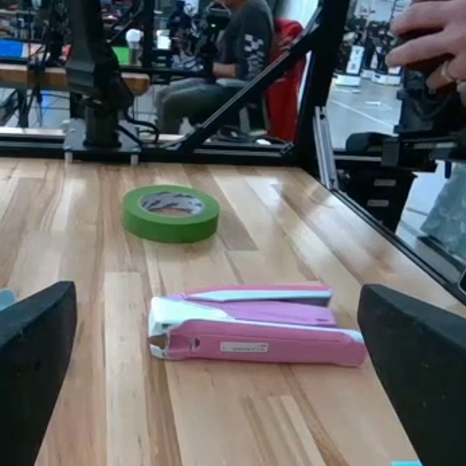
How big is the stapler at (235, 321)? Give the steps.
True size ≈ 15.2 cm
Edges: (150, 318), (336, 325)
Size in pixels = √((336 − 150)² + (325 − 318)²) = 186 px
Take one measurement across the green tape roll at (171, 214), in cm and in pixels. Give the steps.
True size ≈ 11.6 cm
Edges: (122, 214), (218, 214)
Size in pixels = 218 − 122 = 96 px
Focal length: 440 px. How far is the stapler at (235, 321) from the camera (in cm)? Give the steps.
Distance = focal length × true size ÷ size in pixels = 440 × 15.2 ÷ 186 = 36.0 cm
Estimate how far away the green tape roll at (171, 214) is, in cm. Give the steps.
Distance = focal length × true size ÷ size in pixels = 440 × 11.6 ÷ 96 = 53.2 cm
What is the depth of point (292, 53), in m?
0.72
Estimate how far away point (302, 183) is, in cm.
73.6
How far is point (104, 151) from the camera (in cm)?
73.1
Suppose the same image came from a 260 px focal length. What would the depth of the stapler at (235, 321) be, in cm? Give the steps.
Distance = focal length × true size ÷ size in pixels = 260 × 15.2 ÷ 186 = 21.2 cm
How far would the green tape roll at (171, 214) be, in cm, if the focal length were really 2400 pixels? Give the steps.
Distance = focal length × true size ÷ size in pixels = 2400 × 11.6 ÷ 96 = 290.0 cm
